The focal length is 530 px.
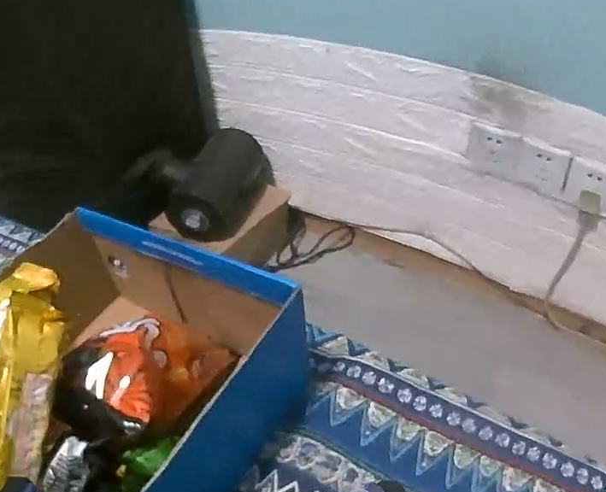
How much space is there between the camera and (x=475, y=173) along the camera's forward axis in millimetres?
864

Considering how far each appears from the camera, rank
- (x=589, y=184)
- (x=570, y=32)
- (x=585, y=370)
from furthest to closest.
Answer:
(x=585, y=370), (x=589, y=184), (x=570, y=32)

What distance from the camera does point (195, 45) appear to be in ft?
3.110

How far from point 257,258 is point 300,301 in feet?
2.288

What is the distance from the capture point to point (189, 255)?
1.235 ft

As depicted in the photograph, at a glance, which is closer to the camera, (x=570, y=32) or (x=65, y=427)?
(x=65, y=427)

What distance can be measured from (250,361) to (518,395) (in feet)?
2.272

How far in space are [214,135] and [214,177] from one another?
5.64 inches

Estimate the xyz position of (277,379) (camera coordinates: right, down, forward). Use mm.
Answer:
(-16, 88, 342)

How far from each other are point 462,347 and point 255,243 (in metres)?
0.431

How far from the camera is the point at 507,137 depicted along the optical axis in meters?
0.791

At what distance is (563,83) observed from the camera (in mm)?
687

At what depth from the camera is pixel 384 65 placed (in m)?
0.826

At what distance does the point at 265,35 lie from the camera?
88.8 centimetres

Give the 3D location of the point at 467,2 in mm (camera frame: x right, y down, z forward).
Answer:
(250, -360, 689)

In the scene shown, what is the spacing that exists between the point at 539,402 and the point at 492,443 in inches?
21.52

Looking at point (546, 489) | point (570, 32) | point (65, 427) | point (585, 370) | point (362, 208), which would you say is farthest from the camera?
point (362, 208)

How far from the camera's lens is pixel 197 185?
916 millimetres

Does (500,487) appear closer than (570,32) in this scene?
Yes

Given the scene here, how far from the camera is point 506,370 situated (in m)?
0.867

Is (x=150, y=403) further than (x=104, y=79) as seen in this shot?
No

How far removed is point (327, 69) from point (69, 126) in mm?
433

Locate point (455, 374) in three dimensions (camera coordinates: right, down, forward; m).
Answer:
(0.268, 0.210, 0.869)
